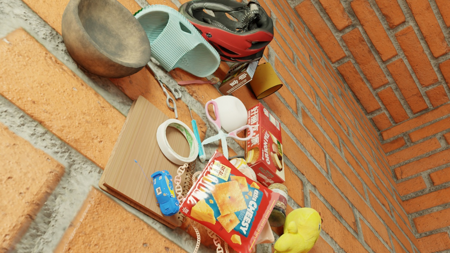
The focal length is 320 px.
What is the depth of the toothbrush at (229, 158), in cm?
78.7
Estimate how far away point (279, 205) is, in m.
0.804
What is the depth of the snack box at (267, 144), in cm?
93.4
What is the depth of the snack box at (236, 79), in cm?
98.7
